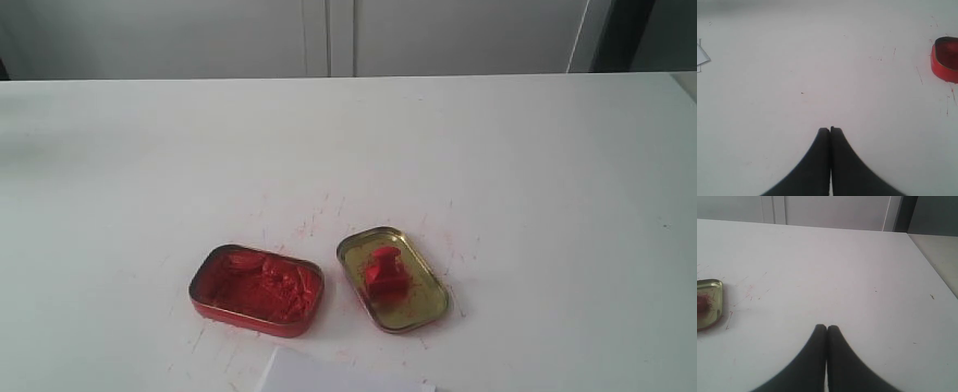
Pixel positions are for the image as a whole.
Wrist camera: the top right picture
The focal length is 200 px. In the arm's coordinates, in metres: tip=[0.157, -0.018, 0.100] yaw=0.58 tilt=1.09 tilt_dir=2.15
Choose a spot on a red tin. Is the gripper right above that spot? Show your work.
Red tin: pixel (945, 59)
Where the gripper would land: (827, 192)
Offset right in the picture ≈ 0.187 m
Offset up in the picture ≈ 0.192 m
Picture right, in the arm's axes = (cos(yaw), sin(yaw)) = (cos(0.58), sin(0.58)) = (0.836, 0.548)
Picture up, in the arm's axes = (-sin(yaw), cos(yaw)) = (-0.548, 0.836)
Move = offset right · picture right + offset up · picture up = 0.187 · (0.836, 0.548) + 0.192 · (-0.548, 0.836) = (0.051, 0.263) m
Target = tip + move = (0.157, -0.018) + (0.051, 0.263) = (0.208, 0.245) m
Length of the move = √(0.051² + 0.263²) = 0.268 m
Lined up (within 0.02 m)? 0.268 ≥ 0.02, so no
